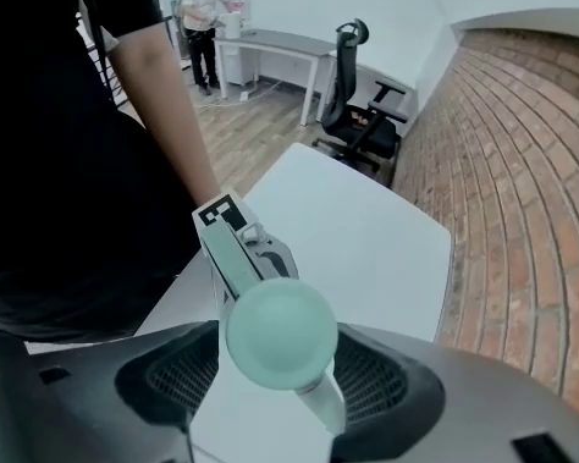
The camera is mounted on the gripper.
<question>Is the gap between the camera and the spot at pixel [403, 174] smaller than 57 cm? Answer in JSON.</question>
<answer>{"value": false}</answer>
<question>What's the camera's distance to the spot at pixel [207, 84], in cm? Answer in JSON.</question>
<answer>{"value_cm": 208.5}</answer>
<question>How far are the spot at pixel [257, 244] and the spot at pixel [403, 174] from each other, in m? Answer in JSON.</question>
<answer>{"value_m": 1.470}</answer>
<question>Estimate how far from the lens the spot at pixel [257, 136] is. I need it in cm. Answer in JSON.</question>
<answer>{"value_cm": 172.8}</answer>
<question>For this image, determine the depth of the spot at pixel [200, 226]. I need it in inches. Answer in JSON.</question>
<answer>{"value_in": 8.9}</answer>
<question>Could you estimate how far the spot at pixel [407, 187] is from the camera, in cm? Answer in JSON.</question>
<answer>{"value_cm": 111.9}</answer>
